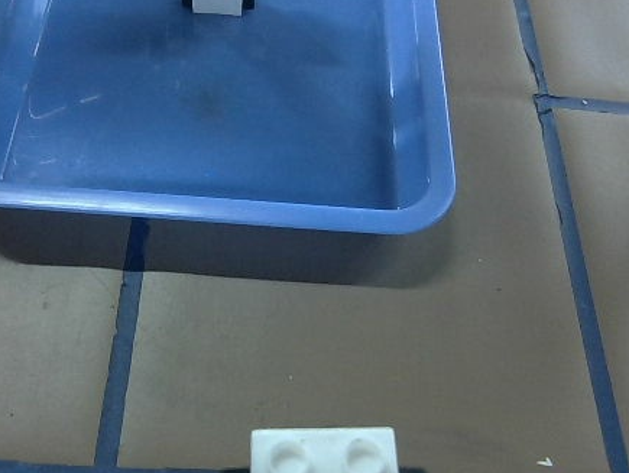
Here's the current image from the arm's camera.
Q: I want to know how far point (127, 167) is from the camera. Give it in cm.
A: Point (127, 167) sits about 37.3 cm away.
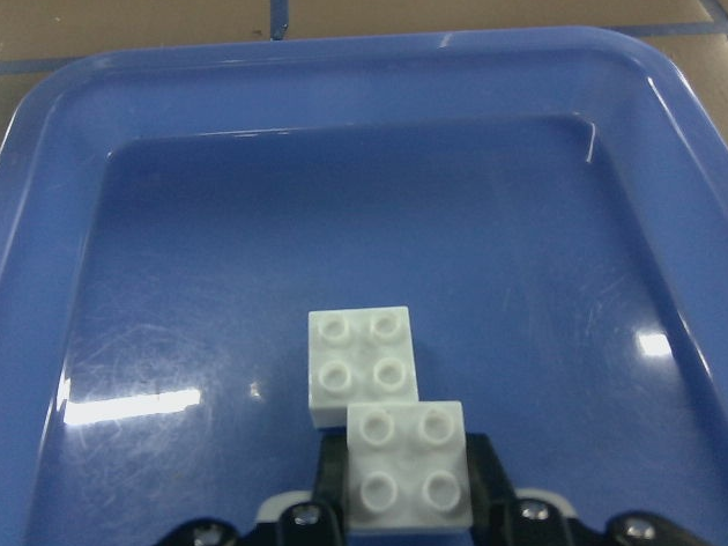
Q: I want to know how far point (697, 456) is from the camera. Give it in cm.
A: Point (697, 456) sits about 16.5 cm away.
